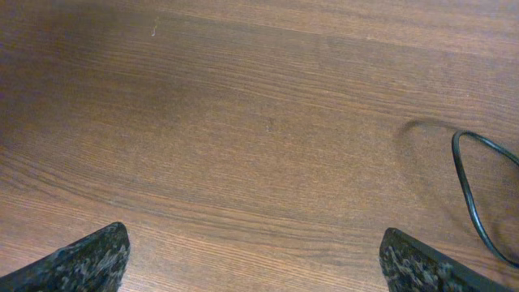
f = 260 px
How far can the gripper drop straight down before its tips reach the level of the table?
7.5in.
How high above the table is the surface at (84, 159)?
0.0in.
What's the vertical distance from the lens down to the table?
11.4in.
